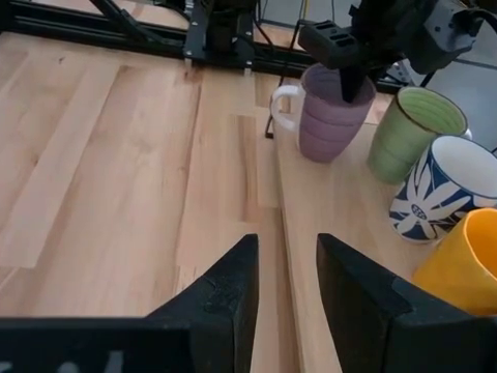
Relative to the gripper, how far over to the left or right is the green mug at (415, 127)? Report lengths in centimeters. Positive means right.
16.0
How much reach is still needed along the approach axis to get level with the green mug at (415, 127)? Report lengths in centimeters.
27.4
